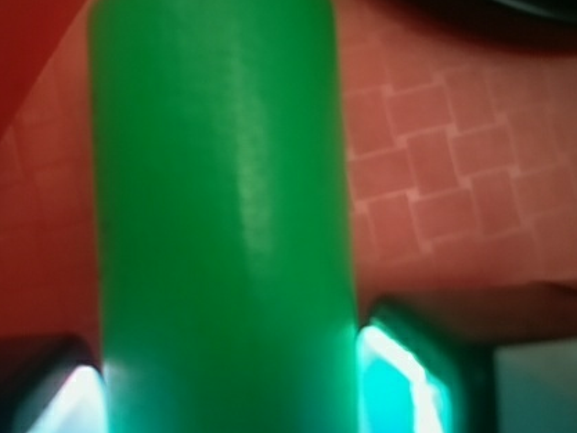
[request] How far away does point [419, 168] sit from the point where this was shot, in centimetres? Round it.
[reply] About 7 cm
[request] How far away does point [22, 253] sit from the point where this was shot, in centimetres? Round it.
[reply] About 6 cm
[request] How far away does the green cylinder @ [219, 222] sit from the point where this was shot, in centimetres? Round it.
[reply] About 4 cm
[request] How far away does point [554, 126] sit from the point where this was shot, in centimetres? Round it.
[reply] About 7 cm
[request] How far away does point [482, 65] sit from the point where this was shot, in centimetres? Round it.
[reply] About 7 cm
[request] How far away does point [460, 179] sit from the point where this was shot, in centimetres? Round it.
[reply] About 7 cm
